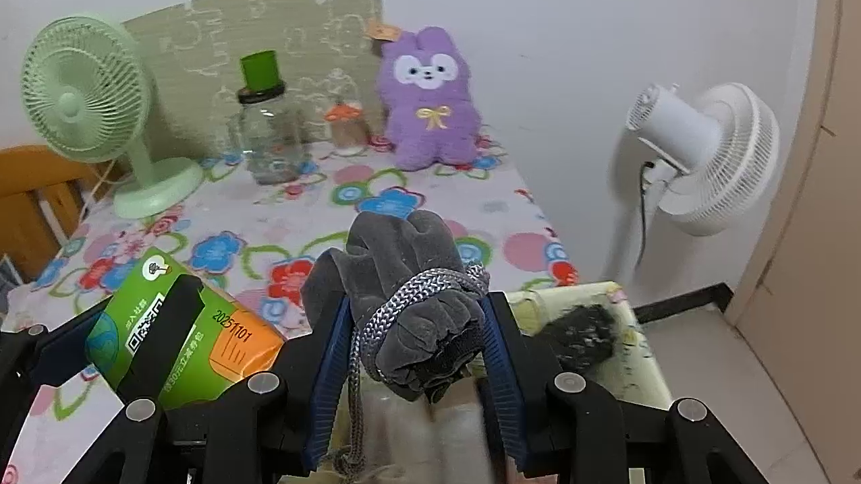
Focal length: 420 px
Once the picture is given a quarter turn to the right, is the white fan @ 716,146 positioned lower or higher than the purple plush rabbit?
Lower
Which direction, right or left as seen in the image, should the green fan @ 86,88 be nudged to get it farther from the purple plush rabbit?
Left
